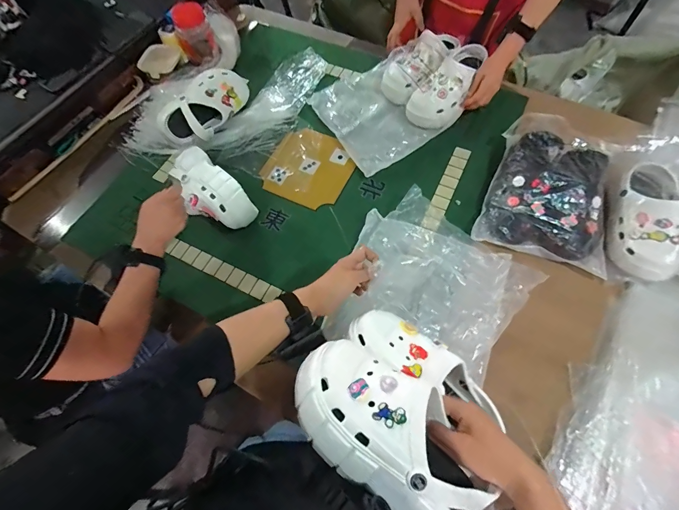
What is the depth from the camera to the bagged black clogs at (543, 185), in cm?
73.1
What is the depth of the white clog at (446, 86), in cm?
84.3
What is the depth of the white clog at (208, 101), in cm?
87.1
